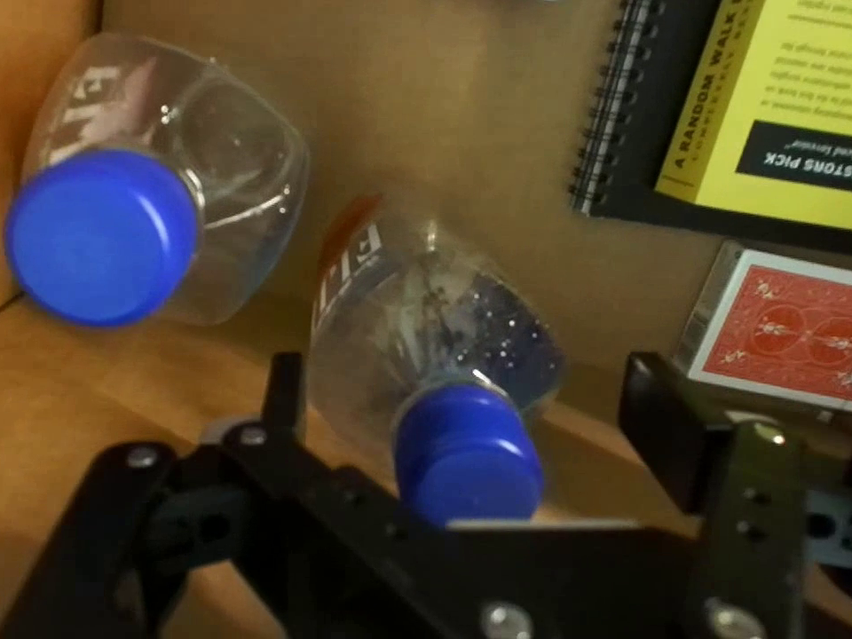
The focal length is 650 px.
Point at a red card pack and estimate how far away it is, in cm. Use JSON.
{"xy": [807, 329], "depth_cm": 29.6}
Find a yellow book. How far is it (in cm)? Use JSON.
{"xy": [807, 125], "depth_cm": 24.0}
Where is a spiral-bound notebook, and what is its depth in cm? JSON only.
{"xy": [629, 178], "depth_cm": 27.7}
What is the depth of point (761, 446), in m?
0.115
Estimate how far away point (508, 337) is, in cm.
15.8
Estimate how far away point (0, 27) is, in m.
0.190
